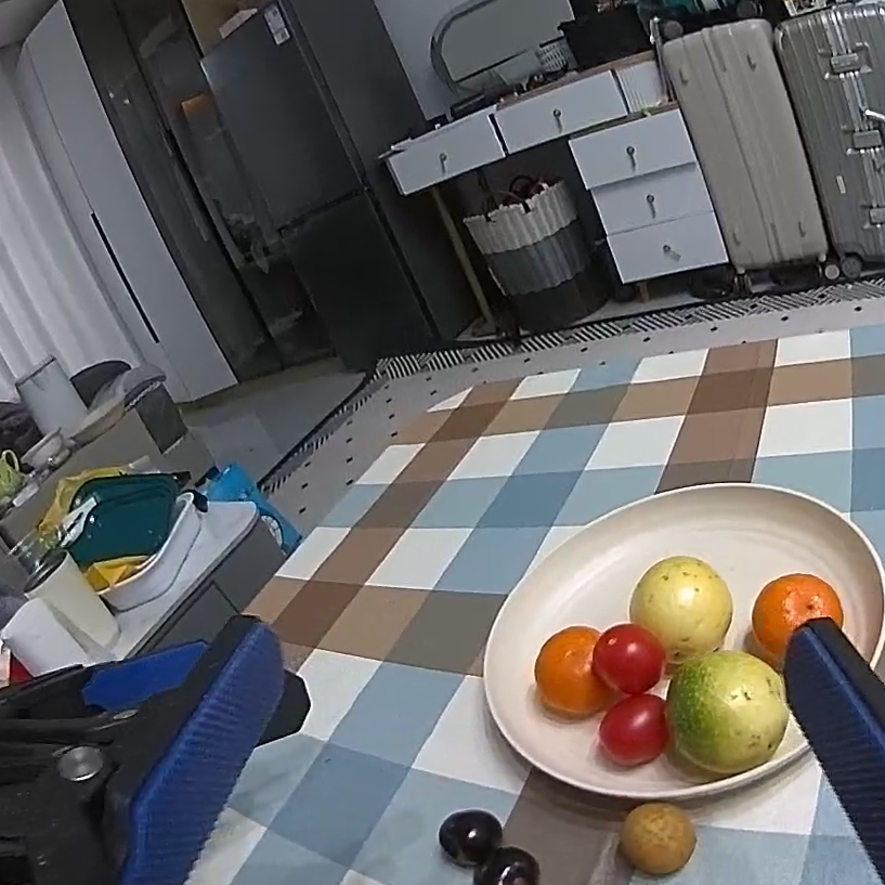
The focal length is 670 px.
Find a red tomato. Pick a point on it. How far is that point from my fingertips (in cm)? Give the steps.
Where the fingertips would meet: pixel (540, 632), depth ≈ 12.9 cm
Red tomato: pixel (625, 656), depth ≈ 26.4 cm
Forward = object depth − fingertip depth = 26.4 − 12.9 = 13.5 cm
Right of the fingertips ≈ 3.6 cm
Down from the fingertips ≈ 4.9 cm
Straight-line distance = √(forward² + right² + down²) = √(13.5² + 3.6² + 4.9²) = 14.8 cm
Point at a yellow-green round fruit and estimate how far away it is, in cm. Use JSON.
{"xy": [679, 598], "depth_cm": 28.1}
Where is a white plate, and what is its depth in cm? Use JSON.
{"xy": [758, 535], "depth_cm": 35.2}
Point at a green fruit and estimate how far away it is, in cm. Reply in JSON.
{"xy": [728, 716], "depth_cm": 22.1}
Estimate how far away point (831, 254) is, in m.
1.702
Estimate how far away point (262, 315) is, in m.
2.829
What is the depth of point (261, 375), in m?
3.060
